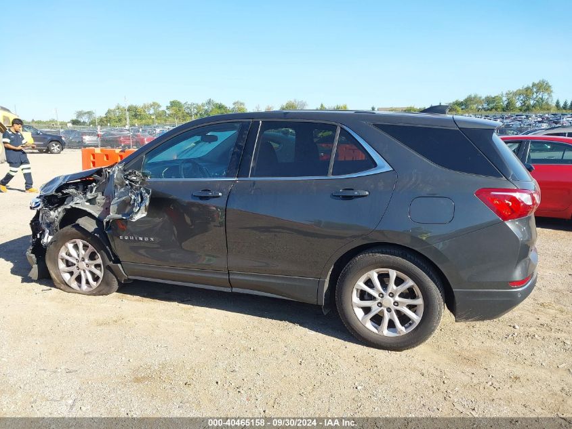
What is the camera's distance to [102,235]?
4.39m

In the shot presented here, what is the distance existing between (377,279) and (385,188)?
70 centimetres

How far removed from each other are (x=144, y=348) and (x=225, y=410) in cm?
105

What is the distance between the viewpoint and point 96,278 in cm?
455

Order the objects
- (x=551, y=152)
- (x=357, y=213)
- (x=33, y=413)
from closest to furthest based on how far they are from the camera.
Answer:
(x=33, y=413), (x=357, y=213), (x=551, y=152)

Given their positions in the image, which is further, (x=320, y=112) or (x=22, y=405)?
(x=320, y=112)

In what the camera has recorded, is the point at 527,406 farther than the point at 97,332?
No

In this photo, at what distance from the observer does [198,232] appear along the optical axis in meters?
3.91

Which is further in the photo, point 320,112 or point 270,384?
point 320,112

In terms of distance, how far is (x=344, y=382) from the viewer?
3.12m

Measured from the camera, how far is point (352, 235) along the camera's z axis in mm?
3430

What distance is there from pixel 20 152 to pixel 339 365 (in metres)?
10.7

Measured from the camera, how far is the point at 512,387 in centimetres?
307

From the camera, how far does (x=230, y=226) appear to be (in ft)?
12.4

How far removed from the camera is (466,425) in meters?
2.68

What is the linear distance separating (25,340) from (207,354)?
59.7 inches

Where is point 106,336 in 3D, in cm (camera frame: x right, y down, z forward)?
(-149, 101, 375)

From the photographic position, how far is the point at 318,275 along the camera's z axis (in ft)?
11.9

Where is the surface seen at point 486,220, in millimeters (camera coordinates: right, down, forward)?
(1404, 43, 3179)

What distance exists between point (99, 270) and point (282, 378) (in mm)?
2336

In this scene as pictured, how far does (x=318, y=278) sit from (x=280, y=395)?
985mm

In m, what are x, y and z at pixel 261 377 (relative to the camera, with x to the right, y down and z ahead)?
(-0.17, 1.14, 3.18)

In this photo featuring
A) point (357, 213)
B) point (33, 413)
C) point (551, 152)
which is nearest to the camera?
point (33, 413)
